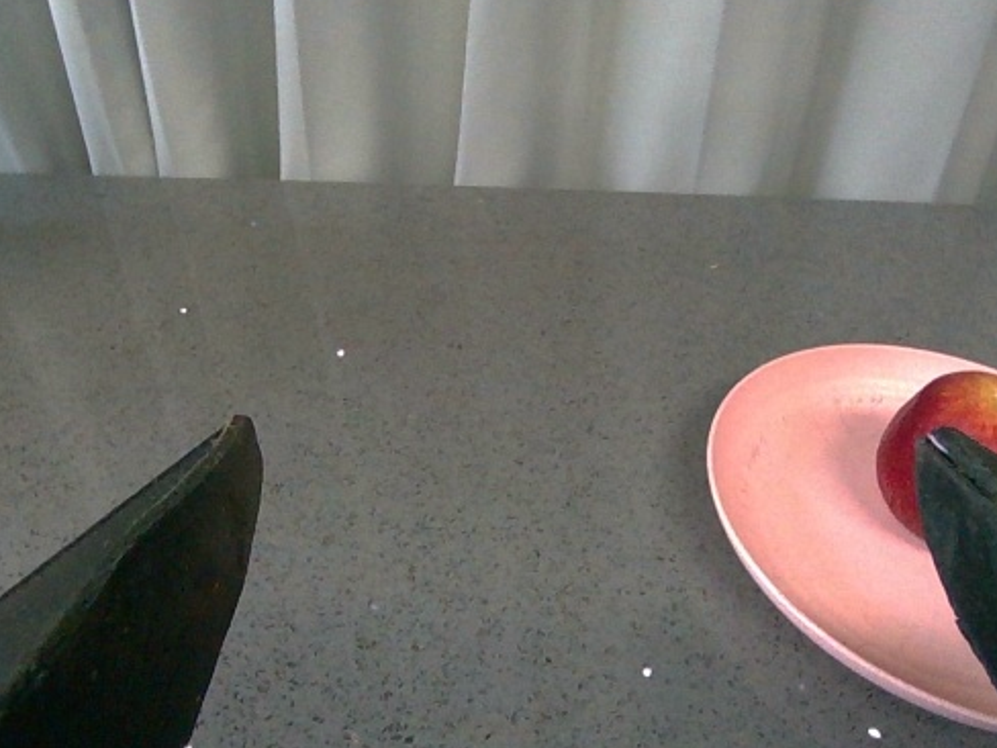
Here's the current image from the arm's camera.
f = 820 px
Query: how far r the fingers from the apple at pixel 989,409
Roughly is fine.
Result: About 0.33 metres.
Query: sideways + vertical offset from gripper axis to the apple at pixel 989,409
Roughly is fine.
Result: Right 0.20 metres; down 0.16 metres.
